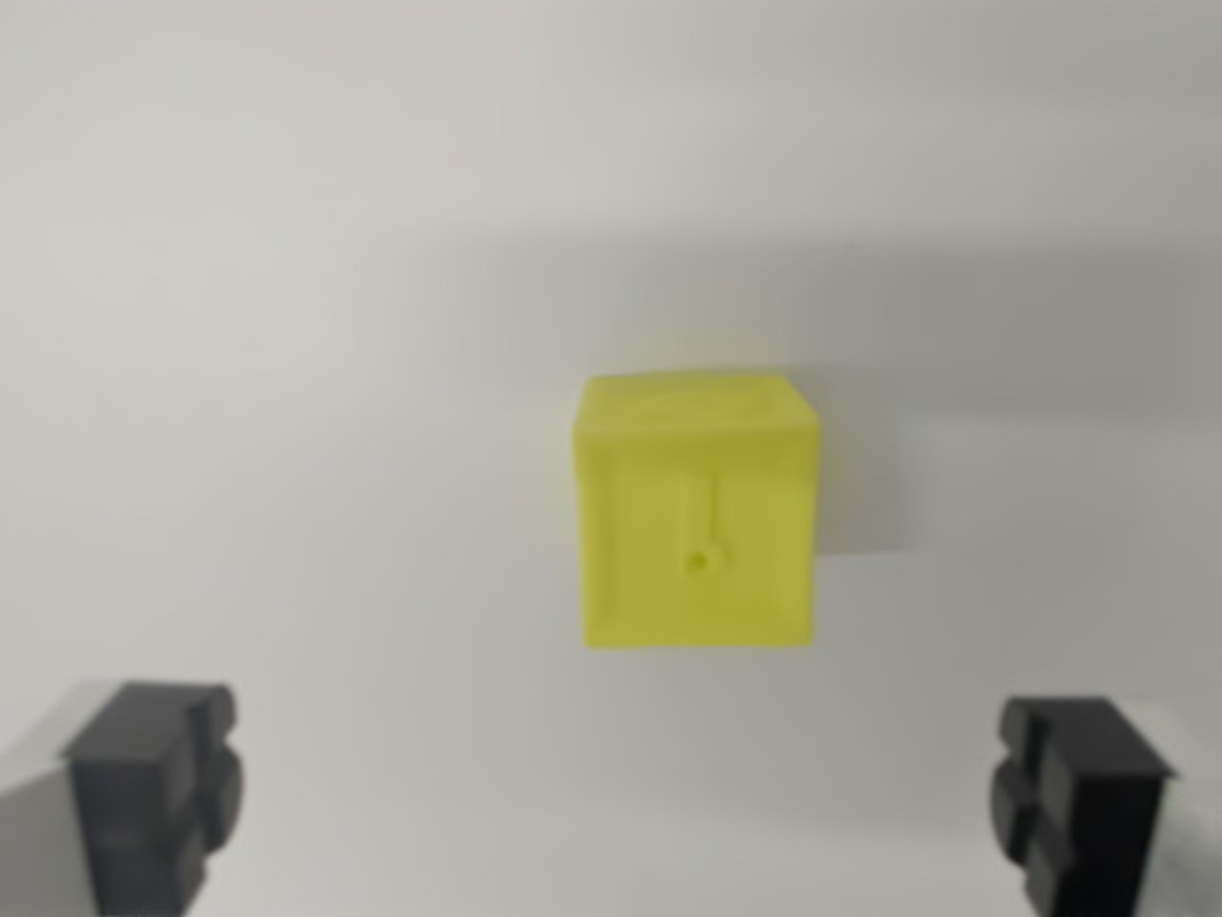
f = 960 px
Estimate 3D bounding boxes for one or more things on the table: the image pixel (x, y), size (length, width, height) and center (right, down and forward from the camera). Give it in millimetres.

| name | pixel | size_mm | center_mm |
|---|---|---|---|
| yellow cube | [697, 491] | [56, 53, 50] | [21, 10, 243] |

